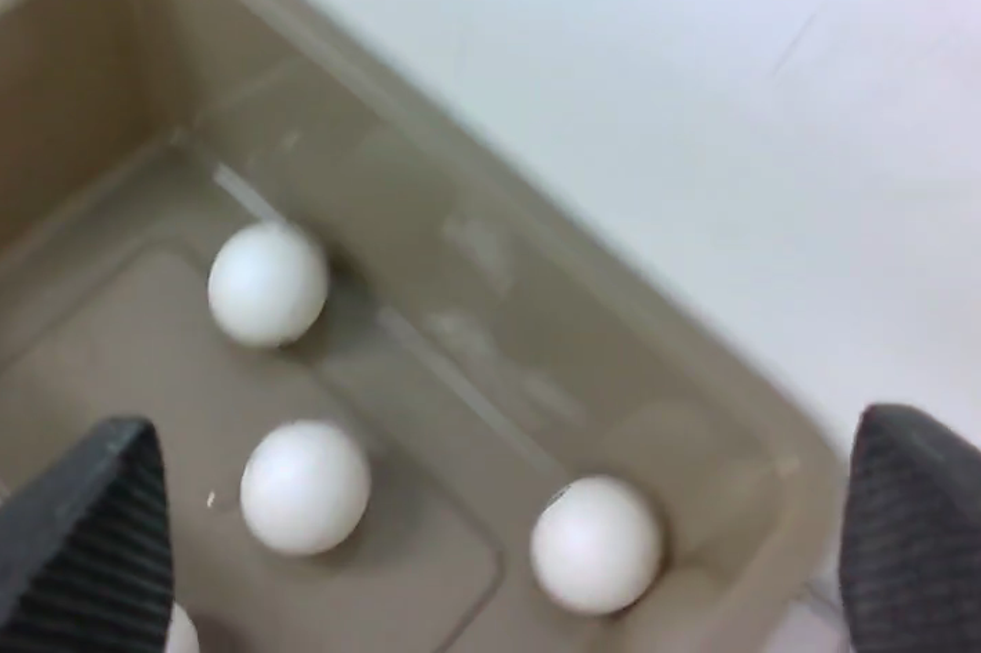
depth of the ball at (308, 475)
In centimeters, please.
Answer: around 36.6 cm
Does the ball at (308, 475) stretch wider than 2.2 cm? Answer yes or no.
Answer: yes
